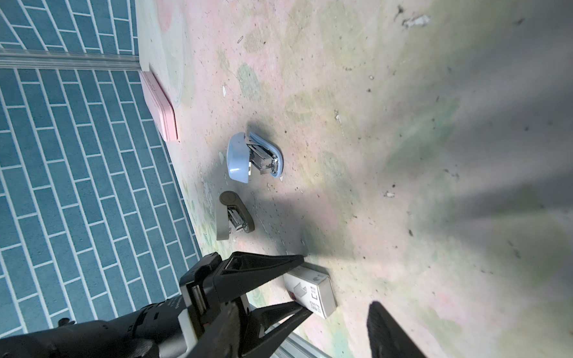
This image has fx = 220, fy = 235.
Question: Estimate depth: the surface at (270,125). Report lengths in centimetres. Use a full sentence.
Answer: From the viewpoint of this photo, the surface at (270,125) is 21.2 cm away.

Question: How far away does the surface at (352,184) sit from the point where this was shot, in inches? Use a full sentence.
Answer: Seen from the camera, the surface at (352,184) lies at a depth of 5.7 in.

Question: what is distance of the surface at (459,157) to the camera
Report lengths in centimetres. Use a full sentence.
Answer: The camera is separated from the surface at (459,157) by 9.3 cm.

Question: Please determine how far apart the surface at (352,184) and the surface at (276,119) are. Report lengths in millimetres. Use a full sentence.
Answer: The estimated distance from the surface at (276,119) to the surface at (352,184) is 94 mm.

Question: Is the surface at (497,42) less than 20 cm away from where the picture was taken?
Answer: yes

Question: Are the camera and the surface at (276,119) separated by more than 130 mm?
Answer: yes

